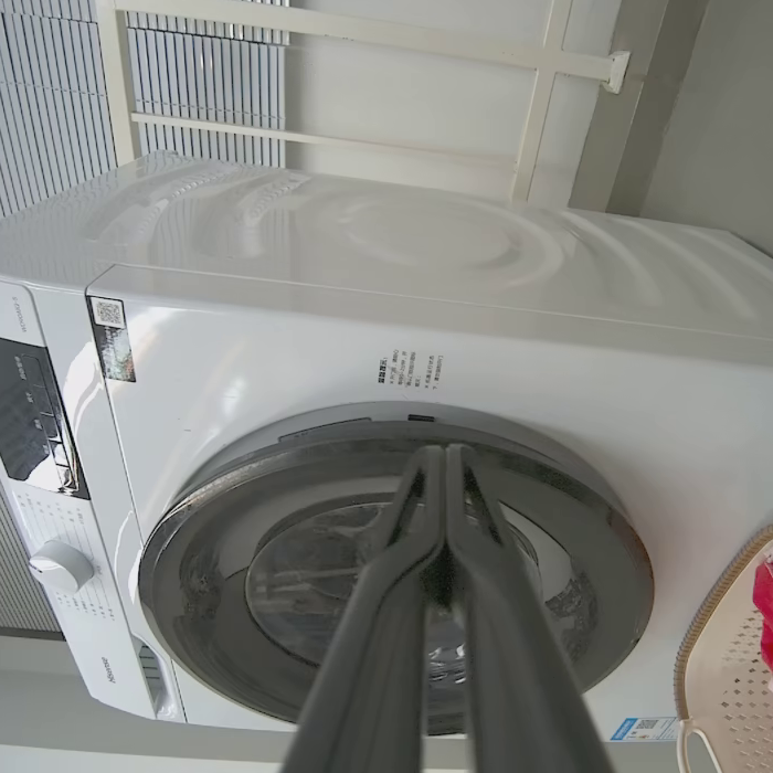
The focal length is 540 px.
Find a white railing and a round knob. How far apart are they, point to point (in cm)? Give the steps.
White railing: pixel (543, 56), depth: about 113.3 cm
Round knob: pixel (62, 570), depth: about 53.1 cm
Gap in the image plane: about 110.9 cm
Depth gap = 113.3 - 53.1 = 60.2 cm
Straight-line distance = sqrt(gap in the image plane^2 + depth gap^2) = sqrt(110.9^2 + 60.2^2) = 126.2 cm
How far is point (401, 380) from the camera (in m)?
0.422
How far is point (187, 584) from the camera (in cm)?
49.8
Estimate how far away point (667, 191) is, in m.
1.041
